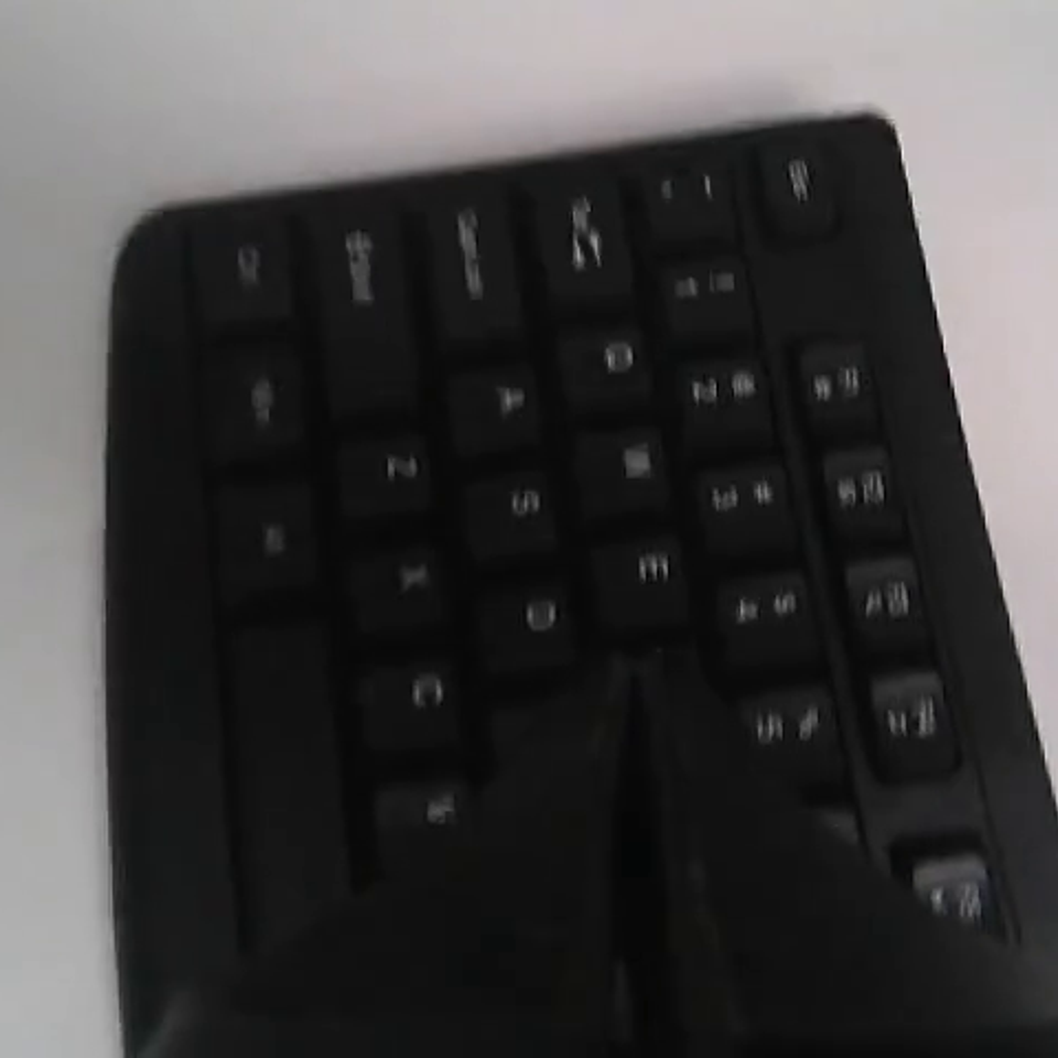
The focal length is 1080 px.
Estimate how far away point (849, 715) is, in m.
0.169
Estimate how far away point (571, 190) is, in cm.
18.7
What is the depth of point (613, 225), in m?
0.185
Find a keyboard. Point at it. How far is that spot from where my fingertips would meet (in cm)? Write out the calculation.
Where the fingertips would meet: at (633, 790), depth ≈ 12.0 cm
Keyboard: at (294, 554), depth ≈ 17.3 cm
Forward = object depth − fingertip depth = 17.3 − 12.0 = 5.3 cm
Right of the fingertips ≈ -5.3 cm
Down from the fingertips ≈ -2.3 cm
Total distance = √(forward² + right² + down²) = √(5.3² + (-5.3)² + (-2.3)²) = 7.8 cm
